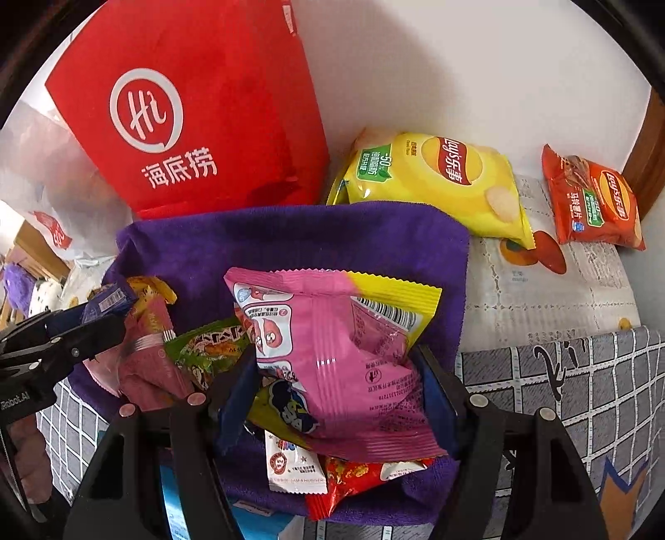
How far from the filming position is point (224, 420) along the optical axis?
0.216ft

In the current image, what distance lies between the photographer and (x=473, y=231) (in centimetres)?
19.5

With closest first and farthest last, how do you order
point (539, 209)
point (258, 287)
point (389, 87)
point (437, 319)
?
point (258, 287)
point (437, 319)
point (389, 87)
point (539, 209)

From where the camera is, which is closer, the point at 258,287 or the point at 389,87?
the point at 258,287

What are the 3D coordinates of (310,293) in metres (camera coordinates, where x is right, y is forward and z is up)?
(-0.012, 0.107, -0.004)

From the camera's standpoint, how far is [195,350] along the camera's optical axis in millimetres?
134

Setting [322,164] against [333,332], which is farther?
[322,164]

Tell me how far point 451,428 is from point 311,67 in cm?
28.6

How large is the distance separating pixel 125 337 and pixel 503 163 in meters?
0.365

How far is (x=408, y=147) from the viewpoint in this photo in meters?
0.205

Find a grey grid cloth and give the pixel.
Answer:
[582, 394]

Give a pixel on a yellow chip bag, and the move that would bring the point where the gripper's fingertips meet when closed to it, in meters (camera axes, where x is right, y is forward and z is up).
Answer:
(449, 182), offset (0.092, 0.062, 0.121)

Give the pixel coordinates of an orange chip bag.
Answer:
(590, 199)

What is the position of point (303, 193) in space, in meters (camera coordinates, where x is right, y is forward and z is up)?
(-0.029, 0.201, 0.073)

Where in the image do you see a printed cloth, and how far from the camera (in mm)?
(540,290), 170 mm

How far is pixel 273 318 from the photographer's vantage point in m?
0.094

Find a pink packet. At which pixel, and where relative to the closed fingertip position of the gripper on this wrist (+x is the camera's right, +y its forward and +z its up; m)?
[332, 357], offset (-0.003, -0.046, 0.012)

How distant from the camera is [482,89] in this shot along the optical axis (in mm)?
173

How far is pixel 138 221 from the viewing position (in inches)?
9.13

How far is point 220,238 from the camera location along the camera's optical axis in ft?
0.734

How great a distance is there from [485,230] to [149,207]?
0.343m

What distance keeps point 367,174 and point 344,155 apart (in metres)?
0.091
